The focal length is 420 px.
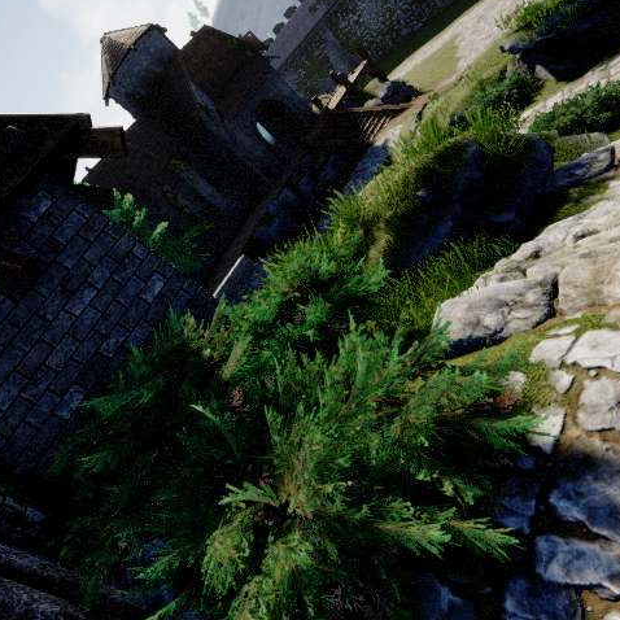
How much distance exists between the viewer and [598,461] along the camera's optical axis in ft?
6.19

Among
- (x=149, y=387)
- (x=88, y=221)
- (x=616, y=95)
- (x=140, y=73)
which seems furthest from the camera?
(x=140, y=73)

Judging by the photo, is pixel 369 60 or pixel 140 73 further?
pixel 369 60

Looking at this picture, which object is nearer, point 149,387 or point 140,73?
point 149,387

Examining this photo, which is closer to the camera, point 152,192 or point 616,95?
point 616,95

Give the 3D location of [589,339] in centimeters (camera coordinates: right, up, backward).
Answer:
(146, -16, -232)

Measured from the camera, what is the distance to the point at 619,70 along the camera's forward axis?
35.0 feet

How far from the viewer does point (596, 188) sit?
5.84 meters

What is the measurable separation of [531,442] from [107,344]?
13.9 feet

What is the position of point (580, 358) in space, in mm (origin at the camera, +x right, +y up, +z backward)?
(1365, -252, -2240)

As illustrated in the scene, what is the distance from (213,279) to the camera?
2327cm

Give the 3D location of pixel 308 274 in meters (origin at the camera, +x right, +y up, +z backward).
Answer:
(-0.04, 0.36, -4.29)

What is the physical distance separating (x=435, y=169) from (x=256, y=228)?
17.2 m

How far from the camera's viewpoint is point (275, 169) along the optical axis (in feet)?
90.0

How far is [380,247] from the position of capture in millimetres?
6533

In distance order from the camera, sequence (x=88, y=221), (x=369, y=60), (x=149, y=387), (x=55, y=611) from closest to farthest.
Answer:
(x=55, y=611) < (x=149, y=387) < (x=88, y=221) < (x=369, y=60)

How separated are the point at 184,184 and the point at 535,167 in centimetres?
2425

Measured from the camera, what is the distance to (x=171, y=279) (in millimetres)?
5096

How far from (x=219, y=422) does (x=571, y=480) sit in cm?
175

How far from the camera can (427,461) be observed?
6.48ft

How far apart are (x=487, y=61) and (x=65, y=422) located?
61.8ft

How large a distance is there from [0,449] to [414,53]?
43.2 metres

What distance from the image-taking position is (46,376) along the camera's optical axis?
4.23 metres
